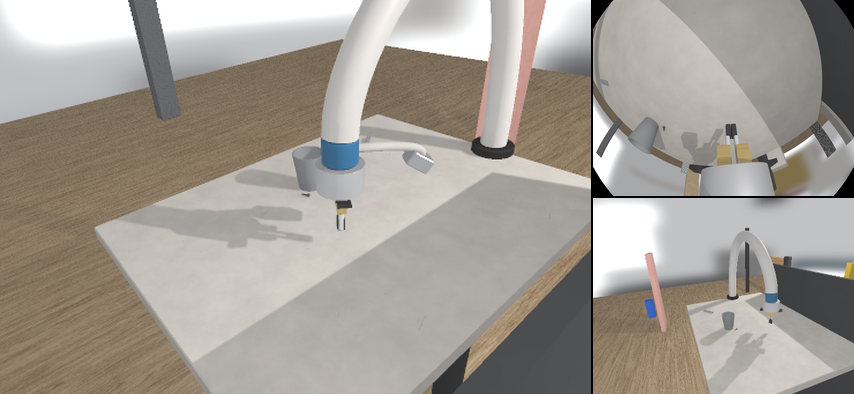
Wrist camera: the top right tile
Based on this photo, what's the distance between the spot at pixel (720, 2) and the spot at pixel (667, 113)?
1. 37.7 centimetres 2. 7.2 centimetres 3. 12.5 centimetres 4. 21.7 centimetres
4. 21.7 centimetres
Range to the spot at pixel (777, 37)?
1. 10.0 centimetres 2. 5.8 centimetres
1. 10.0 centimetres
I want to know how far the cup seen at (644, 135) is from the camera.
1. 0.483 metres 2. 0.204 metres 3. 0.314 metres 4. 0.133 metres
4. 0.133 metres
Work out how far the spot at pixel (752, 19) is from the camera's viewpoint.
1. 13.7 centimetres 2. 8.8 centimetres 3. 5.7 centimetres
2. 8.8 centimetres
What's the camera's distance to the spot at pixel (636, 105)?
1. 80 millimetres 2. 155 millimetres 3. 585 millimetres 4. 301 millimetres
2. 155 millimetres
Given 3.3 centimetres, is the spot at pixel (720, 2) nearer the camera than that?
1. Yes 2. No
2. No
